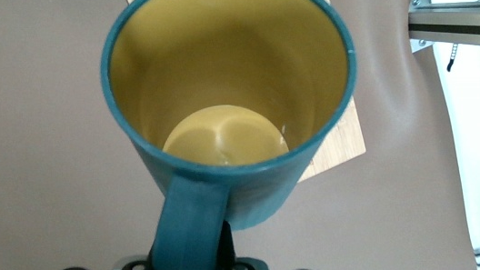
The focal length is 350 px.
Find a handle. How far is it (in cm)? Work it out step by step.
Pixel: (185, 244)
Edge pixels: (158, 223), (219, 235)
Size in the image = √((219 - 158)² + (235 - 223)²) = 62 px
Actual size ≈ 1.9 cm
Distance = focal length · actual size / size in the image = 350 · 1.9 / 62 = 10.7 cm
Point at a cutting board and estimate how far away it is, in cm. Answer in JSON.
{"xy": [344, 144], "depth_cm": 52.8}
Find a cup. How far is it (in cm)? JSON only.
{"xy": [228, 68], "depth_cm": 17.6}
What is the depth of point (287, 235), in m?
0.570
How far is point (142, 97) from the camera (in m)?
0.150
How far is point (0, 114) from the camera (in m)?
0.433
